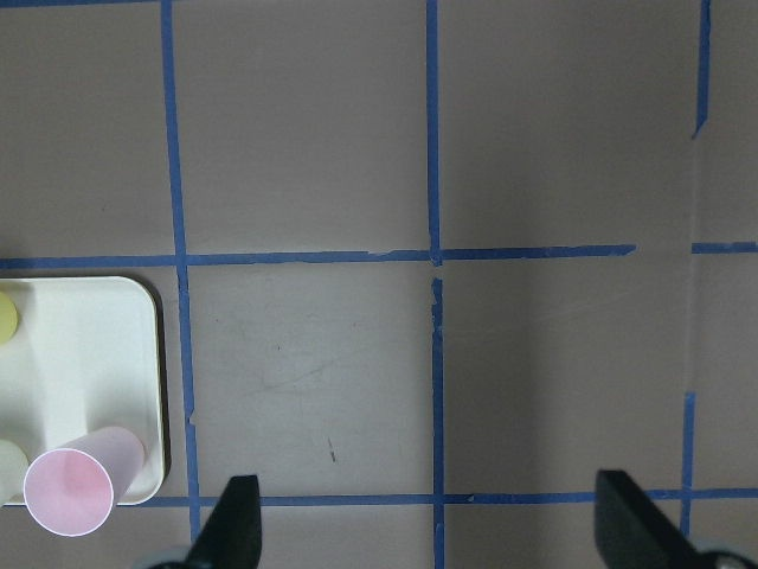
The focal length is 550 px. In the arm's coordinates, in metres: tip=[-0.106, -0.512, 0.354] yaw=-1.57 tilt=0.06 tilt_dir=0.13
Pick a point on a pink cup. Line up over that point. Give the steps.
Pink cup: pixel (75, 483)
Spot straight below the gripper: (401, 325)
Offset right in the picture: about -0.286 m
Offset up in the picture: about -0.123 m
Picture right, in the arm's axes = (cos(yaw), sin(yaw)) = (cos(-1.57), sin(-1.57)) = (0.001, -1.000)
Picture up, in the arm's axes = (-sin(yaw), cos(yaw)) = (1.000, 0.001)
Move = offset right * picture right + offset up * picture up = -0.286 * (0.001, -1.000) + (-0.123) * (1.000, 0.001) = (-0.123, 0.286) m
Target = tip + move = (-0.106, -0.512) + (-0.123, 0.286) = (-0.229, -0.226) m
Length of the move = sqrt((-0.123)^2 + 0.286^2) = 0.311 m
Lined up to begin with (within 0.02 m)? 0.311 >= 0.02, so no
